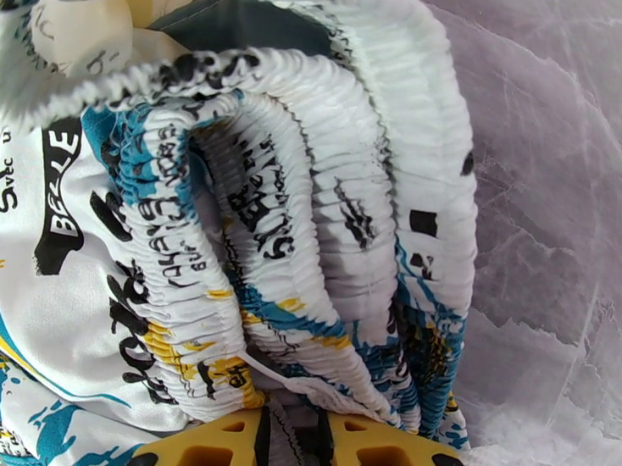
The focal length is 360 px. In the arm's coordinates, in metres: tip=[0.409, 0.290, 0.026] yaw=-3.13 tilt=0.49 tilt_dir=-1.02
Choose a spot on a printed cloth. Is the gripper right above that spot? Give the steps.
Printed cloth: at (194, 213)
Spot straight below the gripper: (300, 419)
Error right in the picture ~ -0.013 m
Error up in the picture ~ 0.055 m
Picture right, in the arm's axes = (cos(yaw), sin(yaw)) = (cos(-3.13), sin(-3.13)) = (-1.000, -0.012)
Picture up, in the arm's axes = (-sin(yaw), cos(yaw)) = (0.012, -1.000)
Move = error right * picture right + error up * picture up = -0.013 * (-1.000, -0.012) + 0.055 * (0.012, -1.000) = (0.014, -0.055) m
Target = tip + move = (0.409, 0.290) + (0.014, -0.055) = (0.423, 0.235) m
Length of the move = sqrt(0.014**2 + (-0.055)**2) = 0.057 m
Lined up (within 0.02 m)? 0.057 >= 0.02, so no
